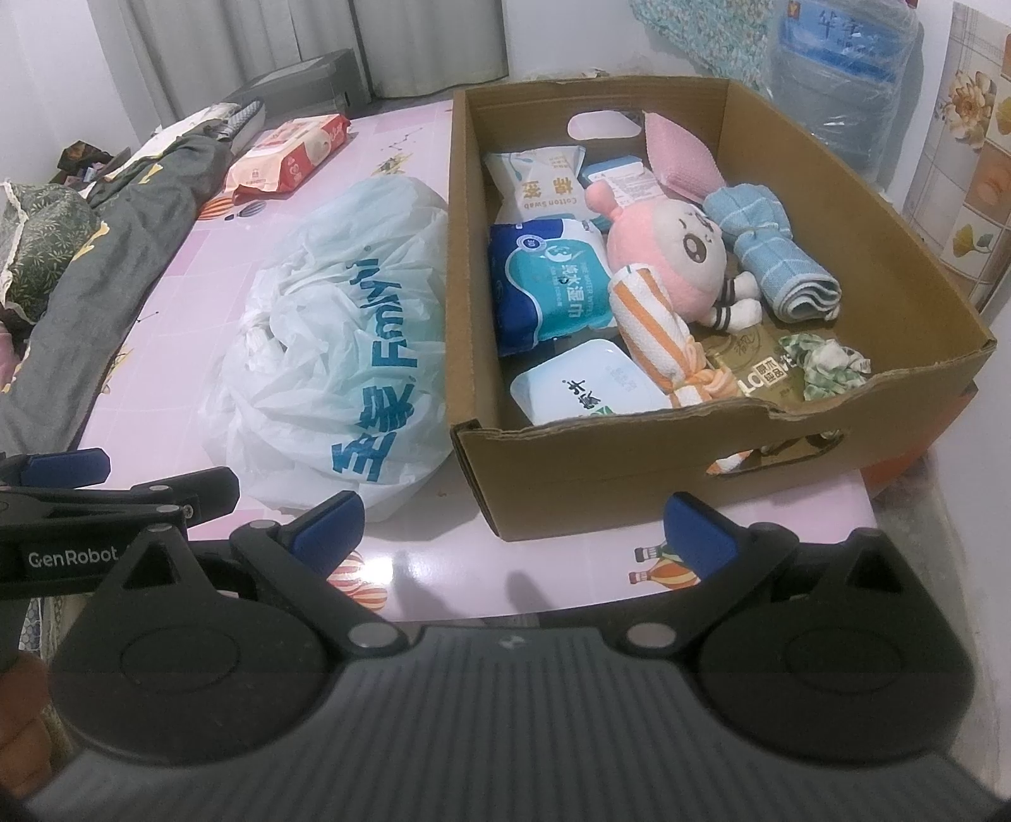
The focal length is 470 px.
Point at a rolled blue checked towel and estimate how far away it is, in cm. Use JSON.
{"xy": [774, 257], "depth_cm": 26.0}
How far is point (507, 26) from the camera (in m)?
1.710
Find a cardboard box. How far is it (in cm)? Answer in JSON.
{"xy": [607, 468], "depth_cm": 17.4}
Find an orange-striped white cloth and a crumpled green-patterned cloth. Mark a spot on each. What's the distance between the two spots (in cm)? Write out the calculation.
Orange-striped white cloth: at (658, 332), depth ≈ 21.2 cm
Crumpled green-patterned cloth: at (825, 364), depth ≈ 22.9 cm
Gap across the image ≈ 11.2 cm
Depth gap = 22.9 − 21.2 = 1.7 cm
Distance = √(gap across the image² + depth gap²) = √(11.2² + 1.7²) = 11.3 cm
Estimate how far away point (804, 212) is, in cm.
29.1
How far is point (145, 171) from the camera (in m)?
0.493
